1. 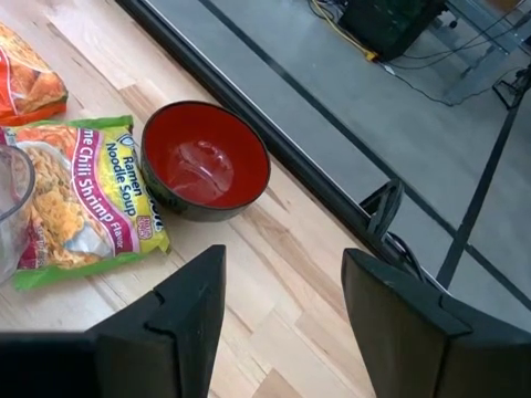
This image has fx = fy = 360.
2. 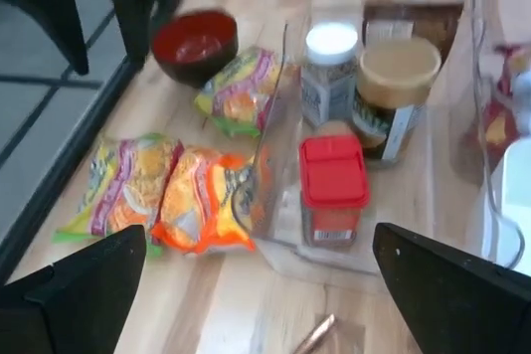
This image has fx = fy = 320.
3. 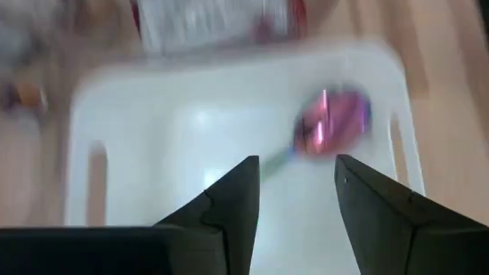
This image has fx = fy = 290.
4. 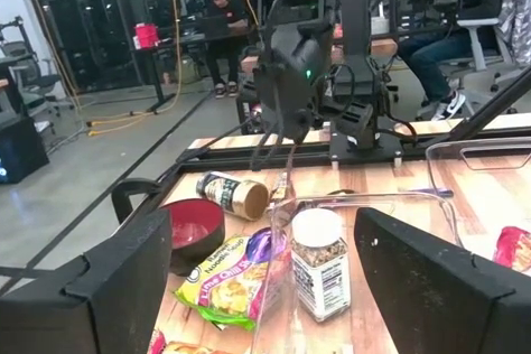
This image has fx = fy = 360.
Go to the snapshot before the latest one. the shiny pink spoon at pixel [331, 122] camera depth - 213 millimeters
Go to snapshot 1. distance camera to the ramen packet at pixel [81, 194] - 278 millimeters
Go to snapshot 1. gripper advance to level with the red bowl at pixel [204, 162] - 235 millimeters
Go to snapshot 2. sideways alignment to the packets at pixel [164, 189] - left: 84 millimeters
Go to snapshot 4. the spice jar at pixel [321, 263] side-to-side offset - right: 68 millimeters
